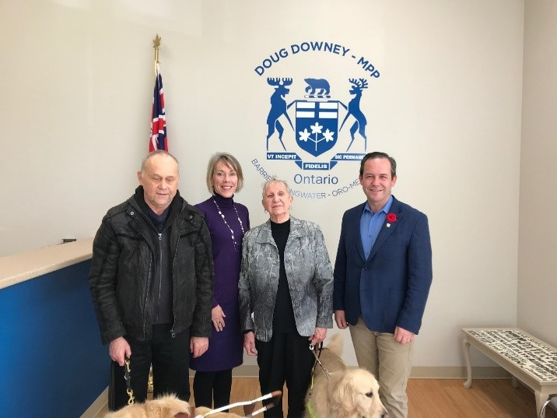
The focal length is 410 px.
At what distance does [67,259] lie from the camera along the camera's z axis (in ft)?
7.32

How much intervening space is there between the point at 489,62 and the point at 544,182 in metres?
1.09

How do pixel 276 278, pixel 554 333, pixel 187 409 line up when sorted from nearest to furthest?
pixel 187 409 < pixel 276 278 < pixel 554 333

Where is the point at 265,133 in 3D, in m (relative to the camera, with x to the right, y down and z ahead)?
(-0.11, -0.63, 3.38)

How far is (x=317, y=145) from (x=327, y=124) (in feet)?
0.61

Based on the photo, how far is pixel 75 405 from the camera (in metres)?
2.55

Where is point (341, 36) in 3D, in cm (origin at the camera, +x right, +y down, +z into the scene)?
(52, -142, 336)

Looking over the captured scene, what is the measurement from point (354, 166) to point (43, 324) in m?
2.47

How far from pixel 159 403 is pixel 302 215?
228 centimetres

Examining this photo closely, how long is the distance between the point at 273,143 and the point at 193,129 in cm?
68

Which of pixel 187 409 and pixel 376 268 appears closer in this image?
pixel 187 409

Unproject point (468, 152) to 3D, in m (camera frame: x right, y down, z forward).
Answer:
(1.60, -0.47, 3.41)

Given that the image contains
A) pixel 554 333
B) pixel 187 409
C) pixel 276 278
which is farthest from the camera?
pixel 554 333

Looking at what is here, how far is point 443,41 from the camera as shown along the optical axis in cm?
336

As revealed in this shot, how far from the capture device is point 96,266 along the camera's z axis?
1.77 m

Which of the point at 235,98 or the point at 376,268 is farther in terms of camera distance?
the point at 235,98

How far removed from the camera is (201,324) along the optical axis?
1.96 metres

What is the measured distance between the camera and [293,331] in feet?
6.83

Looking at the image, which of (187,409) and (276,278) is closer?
(187,409)

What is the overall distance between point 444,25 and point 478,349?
2722mm

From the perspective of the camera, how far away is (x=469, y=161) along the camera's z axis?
3412 millimetres

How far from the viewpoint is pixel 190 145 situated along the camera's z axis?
339cm

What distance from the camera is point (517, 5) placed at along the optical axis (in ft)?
11.0
